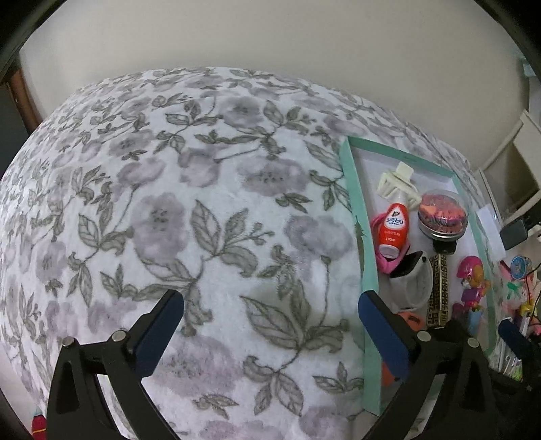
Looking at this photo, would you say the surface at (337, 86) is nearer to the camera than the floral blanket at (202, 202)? No.
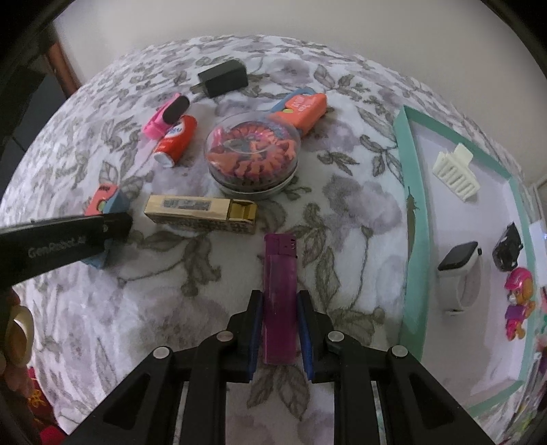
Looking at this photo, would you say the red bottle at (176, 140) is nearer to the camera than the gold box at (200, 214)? No.
